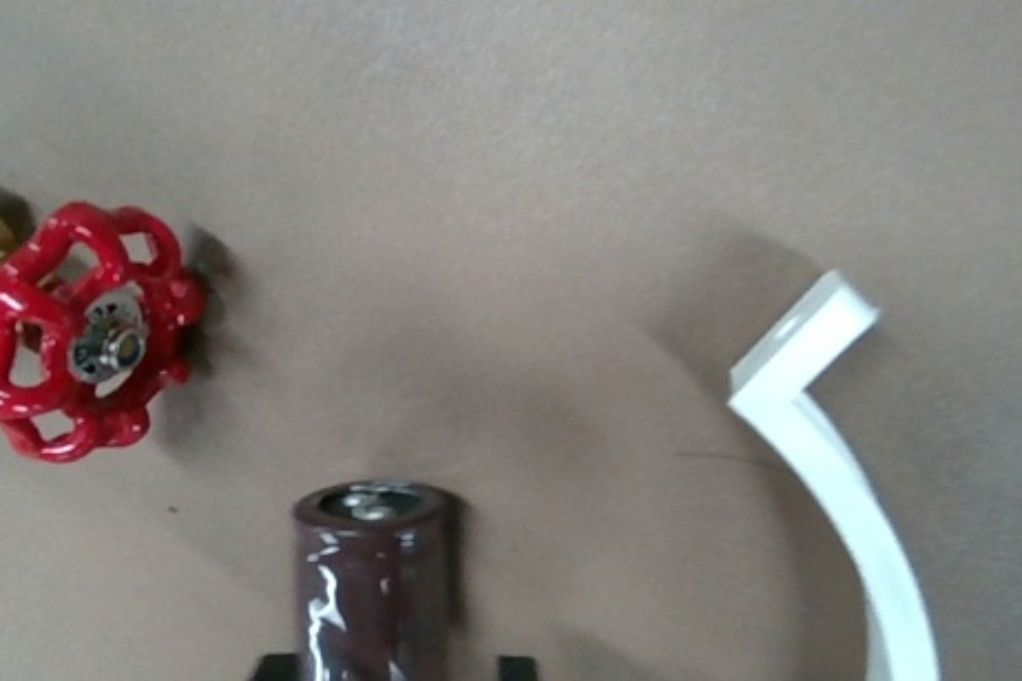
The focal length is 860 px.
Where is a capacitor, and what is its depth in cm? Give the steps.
Pixel: (379, 642)
Endpoints: (299, 646), (450, 646)
Apparent size = 450 − 299 = 151 px
True size ≈ 3.0 cm
Depth = focal length × true size / apparent size = 860 × 3.0 / 151 = 17.1 cm
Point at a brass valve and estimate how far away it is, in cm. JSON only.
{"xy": [65, 326], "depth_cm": 14.8}
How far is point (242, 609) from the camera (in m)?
0.202
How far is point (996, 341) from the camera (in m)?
0.149
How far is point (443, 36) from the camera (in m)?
0.162
